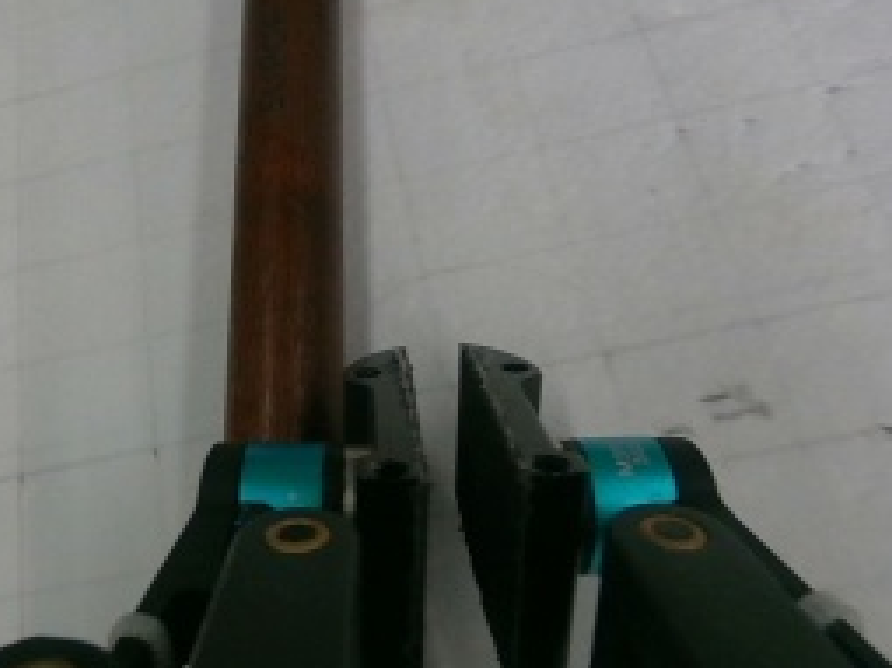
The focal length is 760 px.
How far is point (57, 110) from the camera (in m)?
0.15
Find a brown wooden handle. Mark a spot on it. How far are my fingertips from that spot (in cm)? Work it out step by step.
Where the fingertips would meet: pixel (416, 431), depth ≈ 11.2 cm
Brown wooden handle: pixel (288, 358), depth ≈ 9.3 cm
Forward = object depth − fingertip depth = 9.3 − 11.2 = -1.9 cm
Right of the fingertips ≈ -1.7 cm
Down from the fingertips ≈ -1.0 cm
Straight-line distance = √(forward² + right² + down²) = √((-1.9)² + (-1.7)² + (-1.0)²) = 2.7 cm
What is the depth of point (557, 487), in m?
0.07
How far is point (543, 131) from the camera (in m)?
0.13
